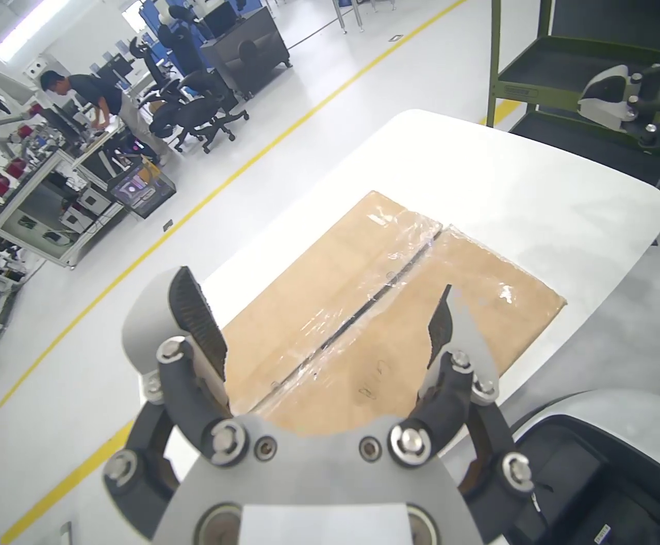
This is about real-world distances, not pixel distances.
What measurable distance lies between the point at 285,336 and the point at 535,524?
685mm

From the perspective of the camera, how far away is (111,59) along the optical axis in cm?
345.1

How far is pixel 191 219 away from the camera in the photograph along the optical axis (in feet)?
7.164

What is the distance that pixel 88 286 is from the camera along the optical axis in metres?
2.390

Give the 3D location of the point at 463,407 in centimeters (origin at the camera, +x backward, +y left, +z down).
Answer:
(-7.1, -4.2, 3.9)

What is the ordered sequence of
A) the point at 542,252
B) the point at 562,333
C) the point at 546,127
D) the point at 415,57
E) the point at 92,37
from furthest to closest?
the point at 92,37
the point at 415,57
the point at 546,127
the point at 542,252
the point at 562,333

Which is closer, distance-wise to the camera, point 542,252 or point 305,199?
point 542,252

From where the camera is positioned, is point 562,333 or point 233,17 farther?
point 233,17

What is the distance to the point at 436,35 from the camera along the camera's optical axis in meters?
2.107

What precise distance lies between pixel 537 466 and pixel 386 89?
2.443 metres

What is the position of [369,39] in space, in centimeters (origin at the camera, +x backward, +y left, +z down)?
(-259.9, -54.2, -262.4)

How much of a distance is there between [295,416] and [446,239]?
232 millimetres

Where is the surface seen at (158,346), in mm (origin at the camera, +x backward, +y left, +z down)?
(-85, 58, 25)

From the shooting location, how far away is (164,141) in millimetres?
3307

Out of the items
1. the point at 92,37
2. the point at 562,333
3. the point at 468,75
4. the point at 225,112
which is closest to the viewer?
the point at 562,333

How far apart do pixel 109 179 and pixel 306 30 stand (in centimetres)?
364.0

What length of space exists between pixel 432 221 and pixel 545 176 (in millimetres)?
337

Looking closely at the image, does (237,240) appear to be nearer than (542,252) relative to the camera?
No

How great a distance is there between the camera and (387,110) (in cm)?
181.7

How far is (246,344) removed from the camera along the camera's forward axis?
29.6cm

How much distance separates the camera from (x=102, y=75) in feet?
11.520

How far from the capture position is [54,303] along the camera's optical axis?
8.410ft

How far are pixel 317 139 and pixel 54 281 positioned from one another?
361.3 centimetres
